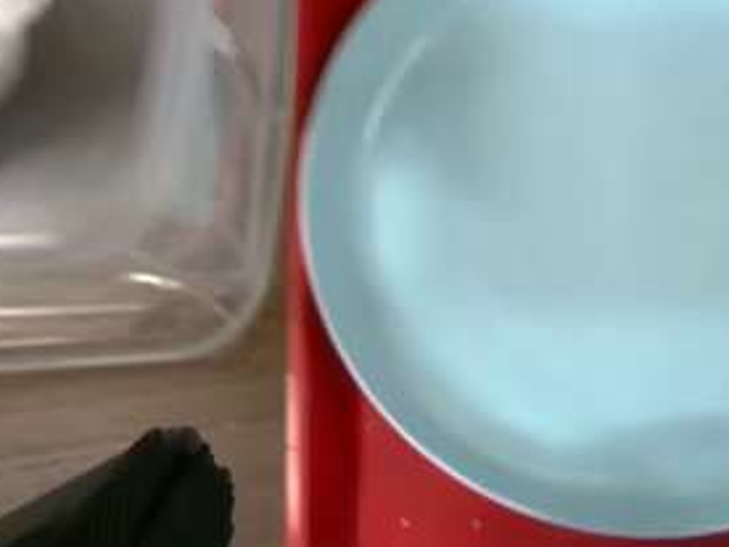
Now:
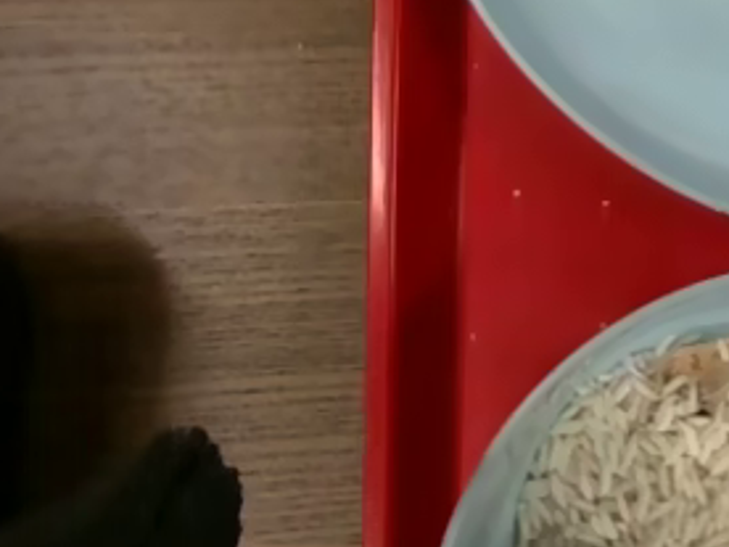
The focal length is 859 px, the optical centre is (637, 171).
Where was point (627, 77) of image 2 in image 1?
[484, 421]
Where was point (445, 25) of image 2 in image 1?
[342, 395]
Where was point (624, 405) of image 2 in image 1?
out of view
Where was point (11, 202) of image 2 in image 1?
out of view
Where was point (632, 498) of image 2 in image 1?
out of view
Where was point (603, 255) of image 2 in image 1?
out of view
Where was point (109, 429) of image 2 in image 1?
out of view
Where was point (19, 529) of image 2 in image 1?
on the gripper
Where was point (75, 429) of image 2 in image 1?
out of view
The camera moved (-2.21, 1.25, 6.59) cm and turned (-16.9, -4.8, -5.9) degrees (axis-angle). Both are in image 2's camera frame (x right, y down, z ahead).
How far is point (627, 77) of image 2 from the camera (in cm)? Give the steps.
Match in image 1: (484, 421)
Lens distortion: small
With the camera's turn undone = (484, 421) rotated by (16.9, 4.8, 5.9) degrees = (551, 147)
Disparity in x = 551 − 627 = -76 px
Pixels from centre = 551 − 637 = -86 px
Depth = (focal length × move right − pixels from centre × move ahead) ÷ disparity = (859 × (-2.21) − (-86) × 6.59) ÷ (-76) = (-1898.39 − (-566.74)) ÷ (-76) = -1331.65 ÷ (-76) = 17.5 cm
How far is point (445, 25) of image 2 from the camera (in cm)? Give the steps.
Match in image 1: (342, 395)
Lens distortion: small
With the camera's turn undone = (342, 395) rotated by (16.9, 4.8, 5.9) degrees = (420, 109)
Disparity in y = 109 − 25 = 84 px
Pixels from centre = 109 − 171 = -62 px
Depth = (focal length × move down − pixels from centre × move ahead) ÷ disparity = (859 × 1.25 − (-62) × 6.59) ÷ 84 = (1073.75 − (-408.58)) ÷ 84 = 1482.33 ÷ 84 = 17.6 cm
